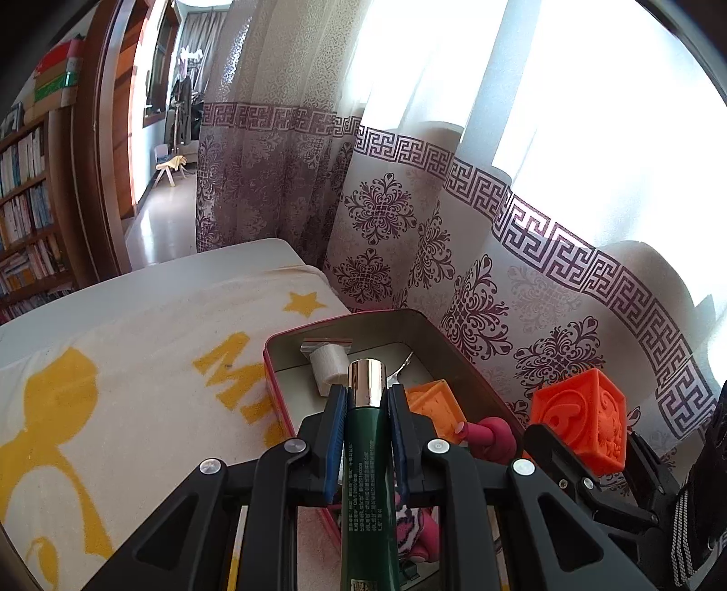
true distance the pink rounded toy at 493,438 to the white roll at 327,364: 16.2 cm
point-to-point distance the spot at pixel 592,257–the shiny metallic cap at 367,382: 22.9 cm
the cream towel at 136,387 camera distance: 21.5 cm
3D distance between the white table at 255,255 and the red metal tin at 282,409: 33.3 cm
more distant of the shiny metallic cap at 367,382 / the spot at pixel 592,257: the spot at pixel 592,257
Distance (the dark green tube at 368,478, the cream towel at 136,387): 27.7 cm
